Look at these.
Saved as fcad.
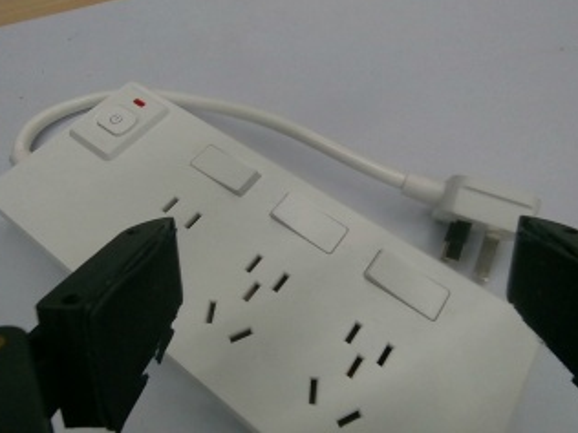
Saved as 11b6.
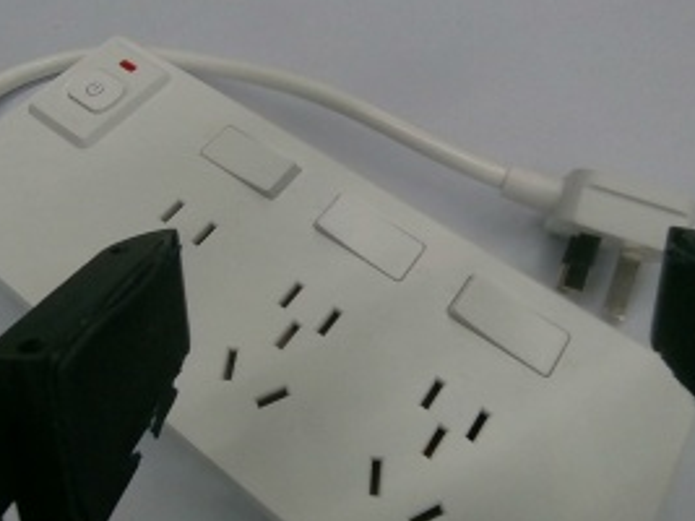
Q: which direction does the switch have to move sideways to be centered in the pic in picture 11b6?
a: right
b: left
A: b
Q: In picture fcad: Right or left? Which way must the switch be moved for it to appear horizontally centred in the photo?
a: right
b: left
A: b
